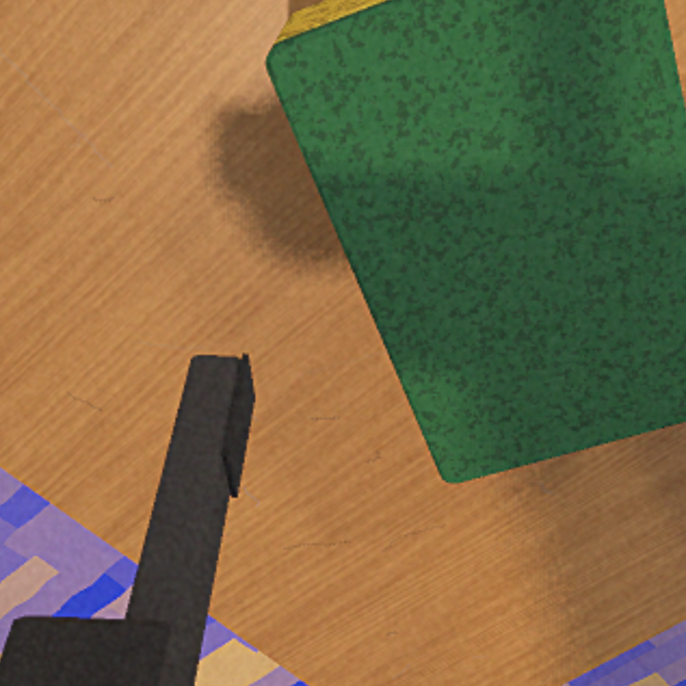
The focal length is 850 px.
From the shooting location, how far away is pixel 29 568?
0.272m

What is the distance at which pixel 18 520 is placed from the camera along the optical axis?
0.858ft

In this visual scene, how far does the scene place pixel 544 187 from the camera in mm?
159

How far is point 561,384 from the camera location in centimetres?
18.2

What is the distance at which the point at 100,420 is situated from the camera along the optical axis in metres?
0.240

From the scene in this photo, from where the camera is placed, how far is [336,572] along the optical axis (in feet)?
0.873

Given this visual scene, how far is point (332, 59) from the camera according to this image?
14.9cm

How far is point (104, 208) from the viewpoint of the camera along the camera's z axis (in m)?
0.206

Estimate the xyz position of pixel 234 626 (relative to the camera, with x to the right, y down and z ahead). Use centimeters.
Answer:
(-3.5, 9.2, 28.1)

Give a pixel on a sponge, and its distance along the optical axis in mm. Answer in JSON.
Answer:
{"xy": [518, 189], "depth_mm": 160}
